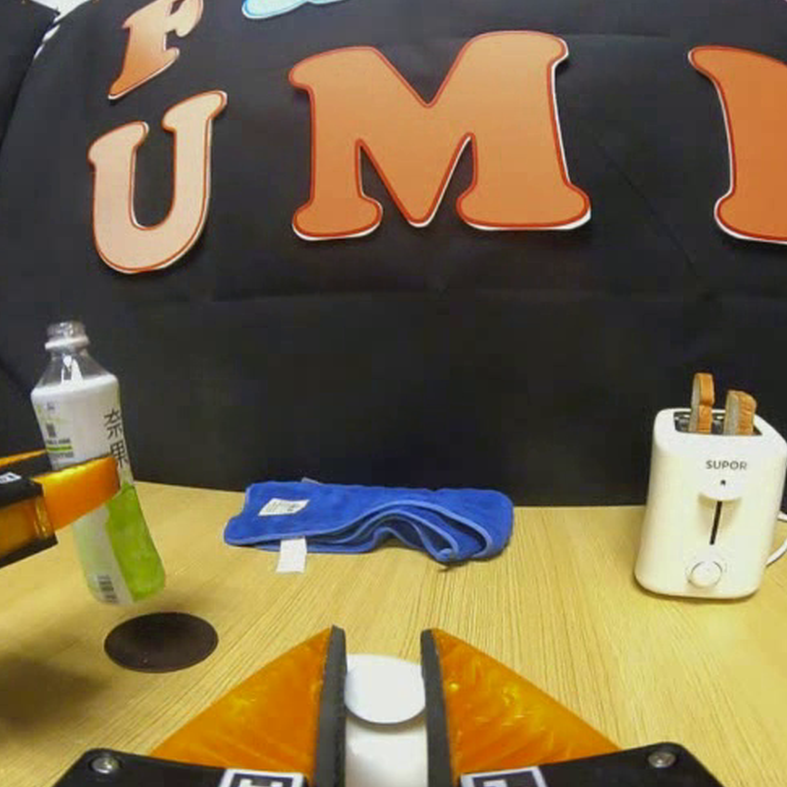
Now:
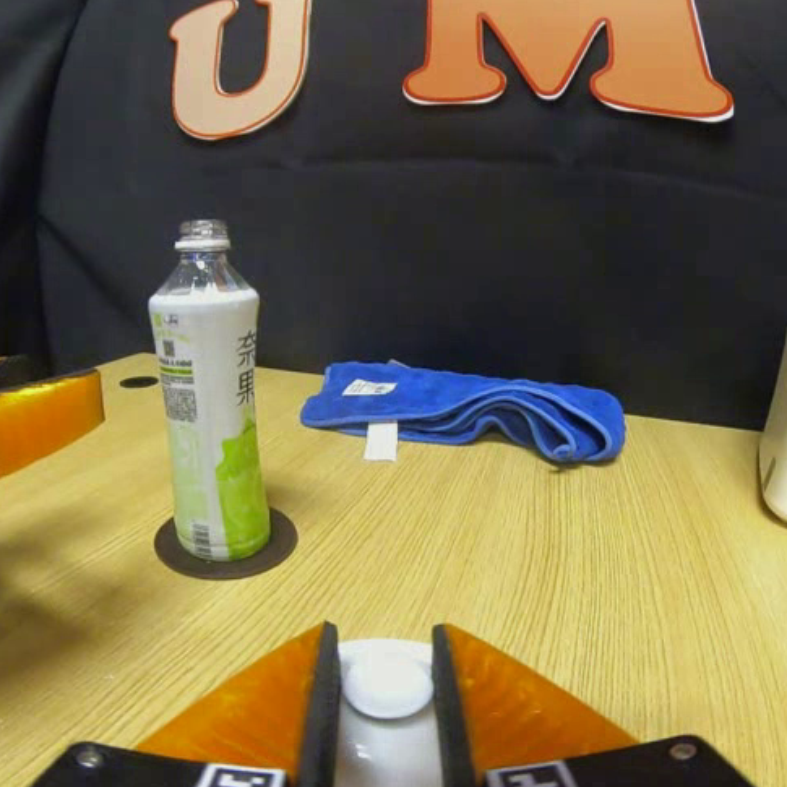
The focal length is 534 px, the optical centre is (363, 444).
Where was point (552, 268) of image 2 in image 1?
[435, 383]
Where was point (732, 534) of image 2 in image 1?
[599, 610]
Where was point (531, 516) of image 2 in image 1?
[417, 610]
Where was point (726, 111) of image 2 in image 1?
[582, 215]
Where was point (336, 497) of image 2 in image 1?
[252, 604]
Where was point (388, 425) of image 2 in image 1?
[298, 541]
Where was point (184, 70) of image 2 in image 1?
[102, 198]
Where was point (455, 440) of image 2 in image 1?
[356, 549]
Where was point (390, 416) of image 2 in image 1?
[299, 533]
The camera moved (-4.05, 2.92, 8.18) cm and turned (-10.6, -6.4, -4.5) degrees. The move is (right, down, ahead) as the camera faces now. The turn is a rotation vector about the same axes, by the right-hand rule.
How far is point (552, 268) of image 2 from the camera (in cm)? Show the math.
In image 1: (435, 383)
Lens distortion: too large to triangulate
Estimated depth: about 56.9 cm
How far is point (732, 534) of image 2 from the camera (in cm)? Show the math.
In image 1: (599, 610)
Lens distortion: too large to triangulate
Estimated depth: about 34.3 cm
